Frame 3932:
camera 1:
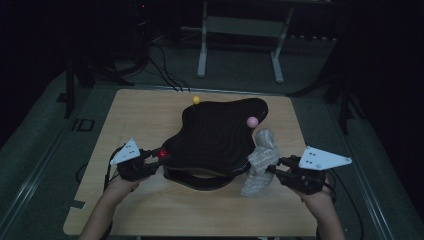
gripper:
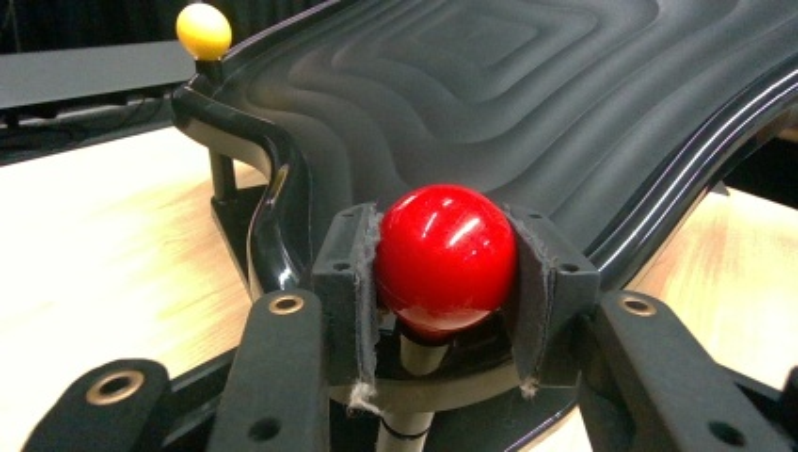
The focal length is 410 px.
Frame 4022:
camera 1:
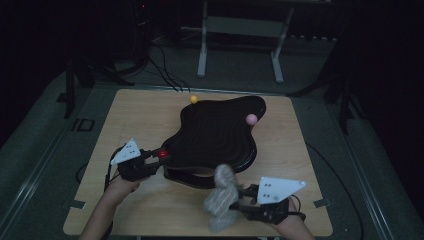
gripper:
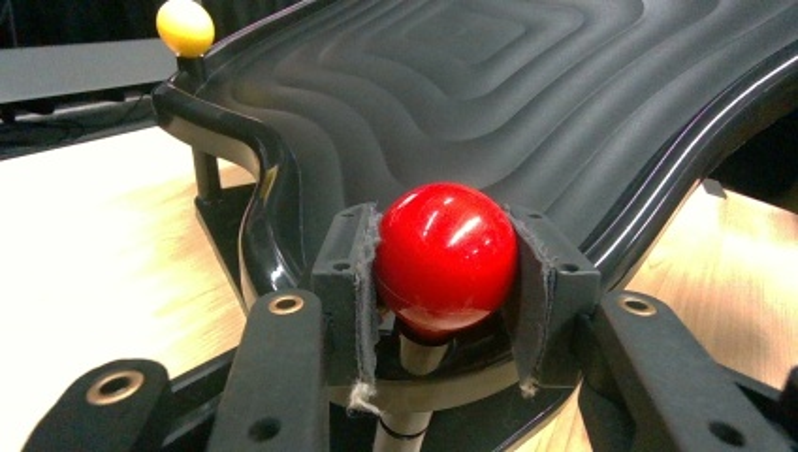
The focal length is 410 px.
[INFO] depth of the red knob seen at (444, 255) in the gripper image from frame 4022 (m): 0.082
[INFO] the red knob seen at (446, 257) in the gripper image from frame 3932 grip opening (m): 0.033
